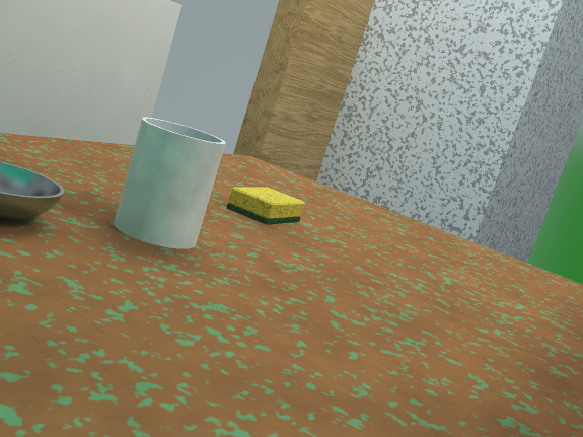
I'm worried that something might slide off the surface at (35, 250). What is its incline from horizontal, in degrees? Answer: 0°
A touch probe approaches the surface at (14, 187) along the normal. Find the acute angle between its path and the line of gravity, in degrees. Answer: 49°
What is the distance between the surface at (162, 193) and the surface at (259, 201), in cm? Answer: 24.0 centimeters
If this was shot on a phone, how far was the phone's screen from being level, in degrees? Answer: 80°
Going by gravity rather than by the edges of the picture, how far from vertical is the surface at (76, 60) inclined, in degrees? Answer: 0°
